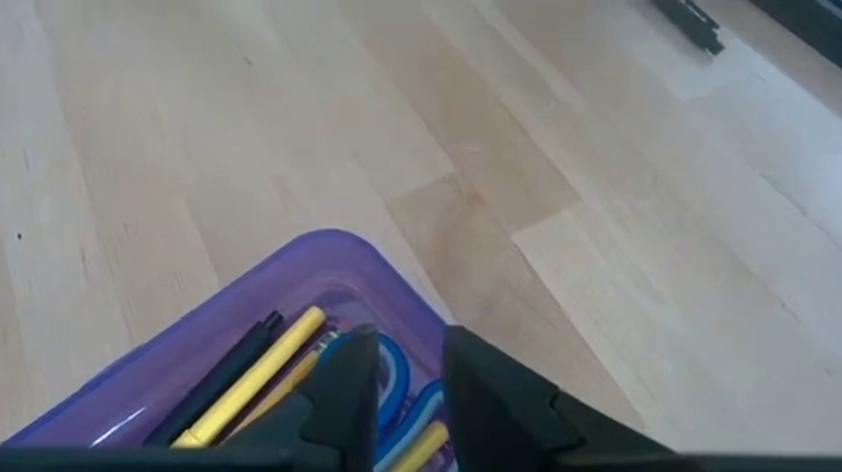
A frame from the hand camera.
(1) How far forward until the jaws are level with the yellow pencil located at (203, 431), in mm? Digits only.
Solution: 69
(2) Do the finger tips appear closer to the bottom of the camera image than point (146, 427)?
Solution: no
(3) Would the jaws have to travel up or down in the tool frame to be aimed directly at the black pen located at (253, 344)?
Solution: down
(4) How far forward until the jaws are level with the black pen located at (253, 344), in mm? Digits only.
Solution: 98
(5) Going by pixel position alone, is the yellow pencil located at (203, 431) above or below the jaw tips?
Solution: below
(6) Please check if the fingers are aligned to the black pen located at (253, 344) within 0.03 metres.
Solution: no
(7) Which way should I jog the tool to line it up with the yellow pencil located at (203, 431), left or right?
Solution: left
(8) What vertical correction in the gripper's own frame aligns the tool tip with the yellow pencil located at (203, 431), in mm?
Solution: 72 down
